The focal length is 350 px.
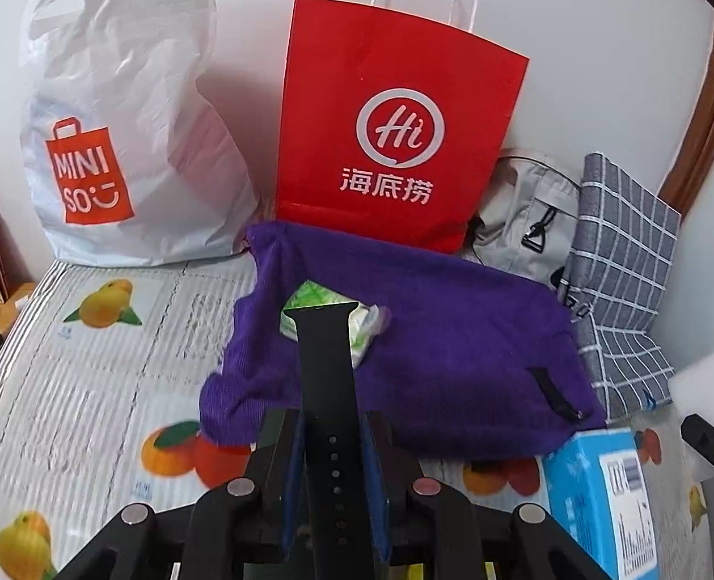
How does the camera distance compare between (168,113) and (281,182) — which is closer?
(168,113)

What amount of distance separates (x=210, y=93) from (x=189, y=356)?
0.319m

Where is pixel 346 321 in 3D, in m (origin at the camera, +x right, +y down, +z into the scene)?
(-0.004, 0.013, 0.144)

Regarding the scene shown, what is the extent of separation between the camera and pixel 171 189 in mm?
249

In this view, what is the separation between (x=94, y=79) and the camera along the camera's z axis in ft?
0.534

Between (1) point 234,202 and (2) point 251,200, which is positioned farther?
(2) point 251,200

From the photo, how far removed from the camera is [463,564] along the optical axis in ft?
0.159

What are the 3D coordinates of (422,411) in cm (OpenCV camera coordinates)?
(5.5, 9.8, 27.0)

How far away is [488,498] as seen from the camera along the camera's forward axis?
22.7cm

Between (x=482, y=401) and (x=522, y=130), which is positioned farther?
(x=522, y=130)

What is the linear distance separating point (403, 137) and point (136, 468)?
1.193ft

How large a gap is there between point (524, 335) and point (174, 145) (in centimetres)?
38.7

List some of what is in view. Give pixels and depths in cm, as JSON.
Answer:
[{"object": "purple towel", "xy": [450, 335], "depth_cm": 34.0}, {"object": "black watch strap", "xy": [330, 420], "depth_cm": 11.8}]

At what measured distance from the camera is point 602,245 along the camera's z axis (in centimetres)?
33.6

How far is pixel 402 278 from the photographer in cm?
37.7

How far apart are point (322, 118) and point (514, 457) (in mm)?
343

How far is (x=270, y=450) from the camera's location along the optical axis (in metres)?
0.089

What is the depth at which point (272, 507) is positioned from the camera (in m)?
0.067
